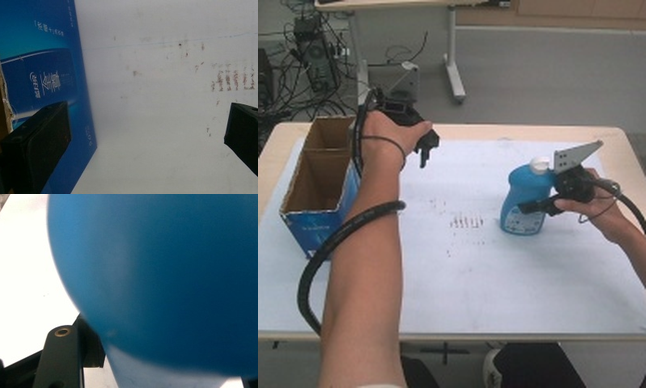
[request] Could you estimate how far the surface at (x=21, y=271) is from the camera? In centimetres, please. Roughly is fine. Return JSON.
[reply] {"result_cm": 26}
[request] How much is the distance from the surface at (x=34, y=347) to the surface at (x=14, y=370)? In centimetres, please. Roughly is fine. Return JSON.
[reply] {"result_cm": 14}
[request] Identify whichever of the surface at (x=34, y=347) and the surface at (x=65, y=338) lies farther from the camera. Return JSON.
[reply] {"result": "surface at (x=34, y=347)"}
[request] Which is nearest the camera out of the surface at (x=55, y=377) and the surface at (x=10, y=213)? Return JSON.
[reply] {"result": "surface at (x=55, y=377)"}
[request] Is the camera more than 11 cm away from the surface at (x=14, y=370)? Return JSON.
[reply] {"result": false}
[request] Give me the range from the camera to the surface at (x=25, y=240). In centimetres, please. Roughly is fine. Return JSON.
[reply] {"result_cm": 30}
